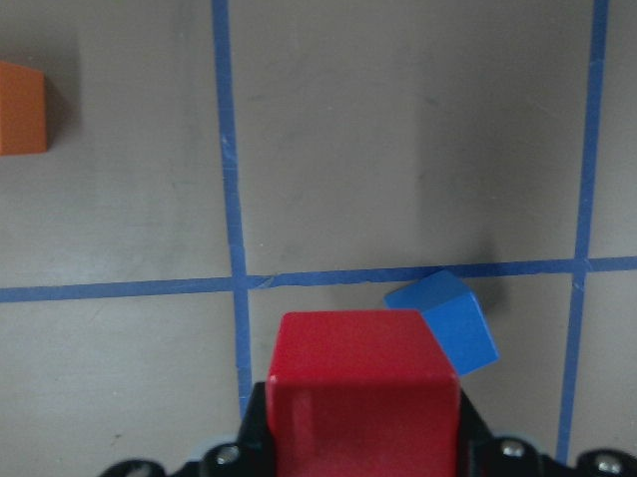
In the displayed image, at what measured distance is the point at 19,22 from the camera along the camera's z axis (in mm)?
275

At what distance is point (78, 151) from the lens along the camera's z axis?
292mm

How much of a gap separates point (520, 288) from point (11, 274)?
347 mm

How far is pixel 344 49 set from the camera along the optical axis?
0.29 metres

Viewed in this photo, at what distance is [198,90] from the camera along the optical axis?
0.29 metres

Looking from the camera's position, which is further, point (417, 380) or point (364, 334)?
point (364, 334)

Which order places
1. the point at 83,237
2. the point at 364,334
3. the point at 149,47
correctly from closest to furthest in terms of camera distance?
the point at 364,334
the point at 149,47
the point at 83,237

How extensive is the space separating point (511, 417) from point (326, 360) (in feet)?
0.93

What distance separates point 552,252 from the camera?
0.32 meters

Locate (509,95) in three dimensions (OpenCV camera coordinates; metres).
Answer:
(0.124, -0.093, 0.297)

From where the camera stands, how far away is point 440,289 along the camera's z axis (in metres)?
0.29

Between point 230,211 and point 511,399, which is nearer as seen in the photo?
point 230,211

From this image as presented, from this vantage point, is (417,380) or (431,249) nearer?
(417,380)

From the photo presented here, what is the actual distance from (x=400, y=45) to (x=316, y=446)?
0.25 meters

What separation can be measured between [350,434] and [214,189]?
0.704 ft

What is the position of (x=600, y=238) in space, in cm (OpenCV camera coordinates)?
(19.8, 0.0, 32.1)

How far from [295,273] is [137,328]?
11.5 cm

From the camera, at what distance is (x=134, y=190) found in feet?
0.98

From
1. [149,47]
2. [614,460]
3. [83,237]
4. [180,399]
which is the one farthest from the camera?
[180,399]

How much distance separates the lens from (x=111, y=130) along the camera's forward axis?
0.29m

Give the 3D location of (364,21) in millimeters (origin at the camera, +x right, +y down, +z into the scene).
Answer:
(29, -134, 284)

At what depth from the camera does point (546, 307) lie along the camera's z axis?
33.0cm

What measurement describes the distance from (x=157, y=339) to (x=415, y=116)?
0.23 m
